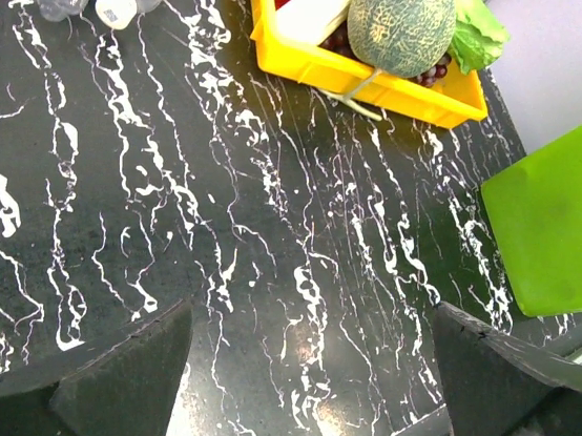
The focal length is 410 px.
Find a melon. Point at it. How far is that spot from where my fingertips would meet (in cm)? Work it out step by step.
Where the fingertips would meet: pixel (309, 309), depth ≈ 14.9 cm
Melon: pixel (400, 37), depth ≈ 42.7 cm
Ahead = object depth − fingertip depth = 42.7 − 14.9 = 27.8 cm
Right of the fingertips ≈ 9.3 cm
Down from the fingertips ≈ -24.9 cm
Total distance = √(ahead² + right² + down²) = √(27.8² + 9.3² + (-24.9)²) = 38.5 cm
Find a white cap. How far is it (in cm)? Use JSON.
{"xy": [116, 20], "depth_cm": 38.2}
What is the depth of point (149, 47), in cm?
42.8
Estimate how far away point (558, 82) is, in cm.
77.8
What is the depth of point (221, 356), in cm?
37.1
